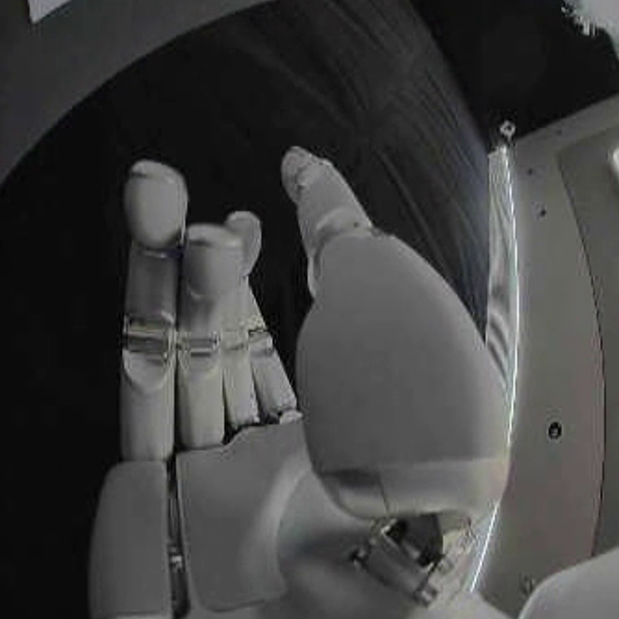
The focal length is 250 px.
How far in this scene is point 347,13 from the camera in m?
1.008

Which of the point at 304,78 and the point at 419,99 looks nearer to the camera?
the point at 304,78

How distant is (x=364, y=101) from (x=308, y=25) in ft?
1.278

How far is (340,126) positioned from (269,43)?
0.381 m

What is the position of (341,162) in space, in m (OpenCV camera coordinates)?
(0.125, -0.441, 0.872)

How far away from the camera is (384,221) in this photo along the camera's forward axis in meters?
0.990

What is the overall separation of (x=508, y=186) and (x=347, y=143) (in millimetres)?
2522

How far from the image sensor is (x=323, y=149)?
818mm

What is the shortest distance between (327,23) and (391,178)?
716mm

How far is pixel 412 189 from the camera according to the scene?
1.163 m

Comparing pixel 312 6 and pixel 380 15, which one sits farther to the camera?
pixel 380 15

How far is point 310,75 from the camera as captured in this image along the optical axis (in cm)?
81.0

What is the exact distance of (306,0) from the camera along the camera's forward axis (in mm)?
836

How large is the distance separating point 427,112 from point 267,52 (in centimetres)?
126.8

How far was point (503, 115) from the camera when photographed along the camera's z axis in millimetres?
2171

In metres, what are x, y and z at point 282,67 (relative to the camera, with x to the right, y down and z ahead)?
(-0.094, -0.694, 0.729)

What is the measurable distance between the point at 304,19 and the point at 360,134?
0.515m

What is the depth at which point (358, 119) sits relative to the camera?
0.959 m

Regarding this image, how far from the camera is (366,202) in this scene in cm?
93.2

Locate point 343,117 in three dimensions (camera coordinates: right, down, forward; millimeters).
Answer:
(146, -629, 905)
